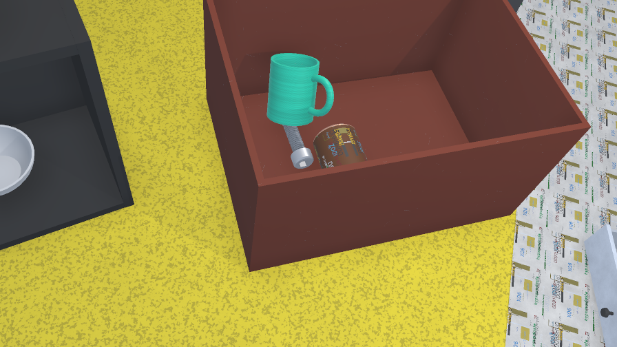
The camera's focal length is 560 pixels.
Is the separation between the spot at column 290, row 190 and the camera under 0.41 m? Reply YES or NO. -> NO.
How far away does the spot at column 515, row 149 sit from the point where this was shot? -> 0.652 m.
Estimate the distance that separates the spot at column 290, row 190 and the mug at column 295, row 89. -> 0.238 m.
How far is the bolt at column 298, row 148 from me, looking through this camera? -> 0.824 m.
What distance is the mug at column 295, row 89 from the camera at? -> 0.778 m.
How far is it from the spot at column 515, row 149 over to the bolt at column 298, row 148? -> 0.308 m.
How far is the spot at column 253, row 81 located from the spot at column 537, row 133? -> 0.428 m.
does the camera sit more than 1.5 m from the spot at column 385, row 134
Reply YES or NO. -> NO.
